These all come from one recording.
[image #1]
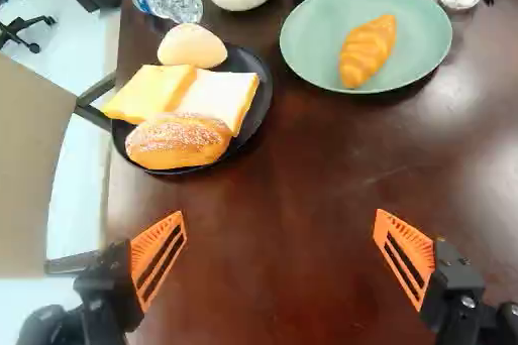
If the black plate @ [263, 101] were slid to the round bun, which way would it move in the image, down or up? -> Up.
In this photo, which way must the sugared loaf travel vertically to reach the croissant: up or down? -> Up.
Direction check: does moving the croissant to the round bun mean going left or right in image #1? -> Left.
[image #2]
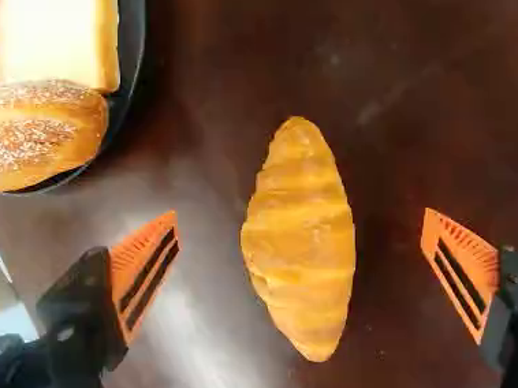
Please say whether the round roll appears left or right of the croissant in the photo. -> Left.
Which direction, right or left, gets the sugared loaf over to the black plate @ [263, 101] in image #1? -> Right.
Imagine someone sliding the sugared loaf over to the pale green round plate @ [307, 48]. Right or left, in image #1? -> Right.
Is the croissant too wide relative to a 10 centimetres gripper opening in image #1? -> No.
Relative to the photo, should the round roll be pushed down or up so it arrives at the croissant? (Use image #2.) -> Down.
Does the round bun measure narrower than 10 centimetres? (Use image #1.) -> Yes.
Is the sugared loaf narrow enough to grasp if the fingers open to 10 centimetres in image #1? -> Yes.
